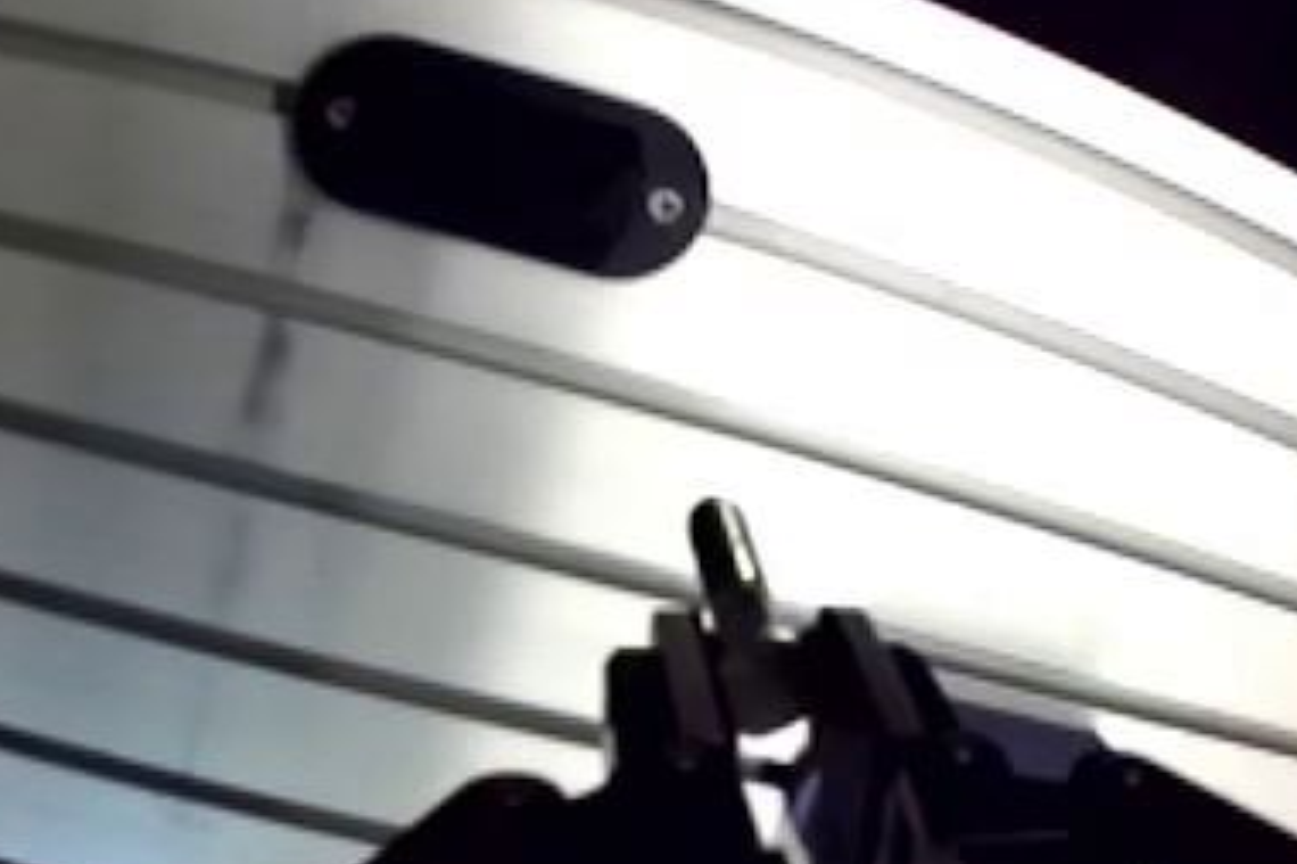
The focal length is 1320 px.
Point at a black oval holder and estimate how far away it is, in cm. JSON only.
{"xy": [500, 162], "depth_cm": 30.9}
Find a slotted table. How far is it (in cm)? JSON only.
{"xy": [1073, 322], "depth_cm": 34.1}
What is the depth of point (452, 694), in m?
0.373
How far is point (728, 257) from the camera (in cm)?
33.0
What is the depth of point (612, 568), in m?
0.363
